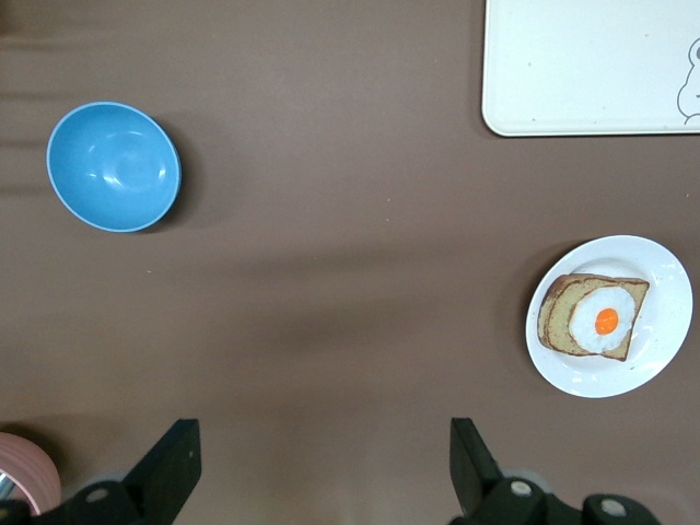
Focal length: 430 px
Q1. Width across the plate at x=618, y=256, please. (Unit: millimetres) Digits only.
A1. 225

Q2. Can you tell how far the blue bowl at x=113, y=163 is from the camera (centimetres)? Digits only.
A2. 48.1

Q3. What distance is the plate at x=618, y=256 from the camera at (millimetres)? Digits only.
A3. 537

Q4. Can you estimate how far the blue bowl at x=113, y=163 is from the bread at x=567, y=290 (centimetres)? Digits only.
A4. 56.2

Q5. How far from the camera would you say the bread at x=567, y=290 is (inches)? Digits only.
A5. 20.7

